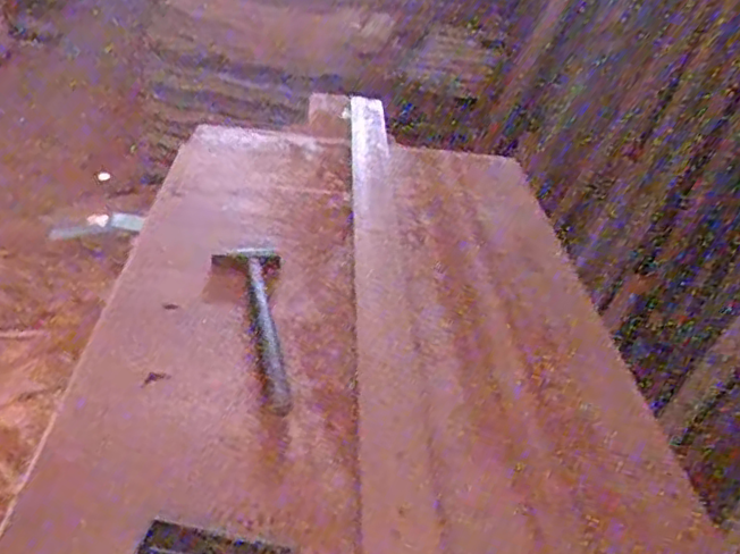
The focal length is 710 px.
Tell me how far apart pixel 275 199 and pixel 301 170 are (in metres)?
0.146

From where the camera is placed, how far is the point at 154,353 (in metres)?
0.858

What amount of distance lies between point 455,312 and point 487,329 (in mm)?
61

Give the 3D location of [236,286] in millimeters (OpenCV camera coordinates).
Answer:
(-194, 14, 1025)

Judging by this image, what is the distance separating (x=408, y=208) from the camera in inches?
49.10

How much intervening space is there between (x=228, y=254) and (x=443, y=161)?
37.5 centimetres

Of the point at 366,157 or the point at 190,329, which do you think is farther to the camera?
the point at 366,157

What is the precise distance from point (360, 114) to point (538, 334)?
38.56 inches

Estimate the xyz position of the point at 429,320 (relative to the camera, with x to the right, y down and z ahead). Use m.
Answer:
(0.087, 0.064, 1.033)

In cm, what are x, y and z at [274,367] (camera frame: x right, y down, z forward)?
(-11.7, 11.0, 85.8)

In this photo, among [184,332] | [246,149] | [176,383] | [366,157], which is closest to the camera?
[176,383]

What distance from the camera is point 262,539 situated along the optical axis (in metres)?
0.614

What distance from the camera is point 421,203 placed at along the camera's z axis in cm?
121.5

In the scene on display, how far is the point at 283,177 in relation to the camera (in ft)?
4.479

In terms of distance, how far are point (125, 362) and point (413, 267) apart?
1.642 ft

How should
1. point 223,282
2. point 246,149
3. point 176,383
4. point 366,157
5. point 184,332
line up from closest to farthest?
point 176,383 → point 184,332 → point 223,282 → point 246,149 → point 366,157

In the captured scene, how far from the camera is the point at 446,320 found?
102.5 cm

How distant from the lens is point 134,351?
85.6 cm

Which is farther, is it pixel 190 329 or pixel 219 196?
pixel 219 196

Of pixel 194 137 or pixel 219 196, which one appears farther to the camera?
pixel 194 137

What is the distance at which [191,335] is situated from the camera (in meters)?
0.907

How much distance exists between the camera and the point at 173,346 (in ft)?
2.886

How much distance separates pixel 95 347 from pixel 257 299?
0.726 feet
